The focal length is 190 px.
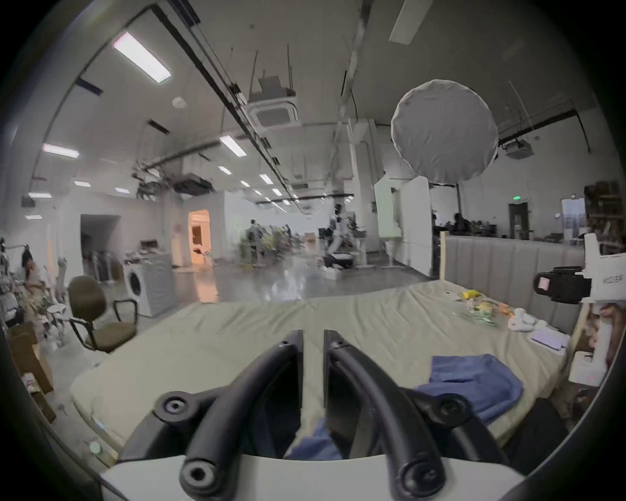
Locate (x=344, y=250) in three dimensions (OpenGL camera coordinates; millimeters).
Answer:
(867, 27, -5114)

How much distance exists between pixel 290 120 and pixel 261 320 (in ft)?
12.27

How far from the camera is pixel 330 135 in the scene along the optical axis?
21.708 ft

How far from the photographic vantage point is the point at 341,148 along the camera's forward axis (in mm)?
6933

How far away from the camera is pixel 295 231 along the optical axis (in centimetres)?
774.9

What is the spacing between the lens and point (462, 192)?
641.4 cm

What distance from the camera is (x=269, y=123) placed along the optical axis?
3140mm

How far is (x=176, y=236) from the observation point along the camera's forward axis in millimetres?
6278

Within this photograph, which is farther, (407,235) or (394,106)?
(394,106)

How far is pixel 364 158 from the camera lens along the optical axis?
5969 mm

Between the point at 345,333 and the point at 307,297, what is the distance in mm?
2005

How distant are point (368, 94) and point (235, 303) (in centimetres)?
639.8

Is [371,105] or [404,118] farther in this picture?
[371,105]

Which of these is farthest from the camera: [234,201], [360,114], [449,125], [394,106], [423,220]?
[234,201]

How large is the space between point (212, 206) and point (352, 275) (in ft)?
20.26

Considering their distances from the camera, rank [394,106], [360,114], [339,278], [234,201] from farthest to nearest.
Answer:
[234,201] > [360,114] > [394,106] > [339,278]

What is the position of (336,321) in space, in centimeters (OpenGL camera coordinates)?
(11.7, -34.5, -86.9)

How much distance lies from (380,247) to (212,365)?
19.257 feet

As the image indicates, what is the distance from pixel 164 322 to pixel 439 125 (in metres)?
2.22

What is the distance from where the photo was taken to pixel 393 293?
116.3 cm

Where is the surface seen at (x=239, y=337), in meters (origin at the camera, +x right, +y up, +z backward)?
(-0.335, -0.391, -0.744)

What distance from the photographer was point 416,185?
292.3cm
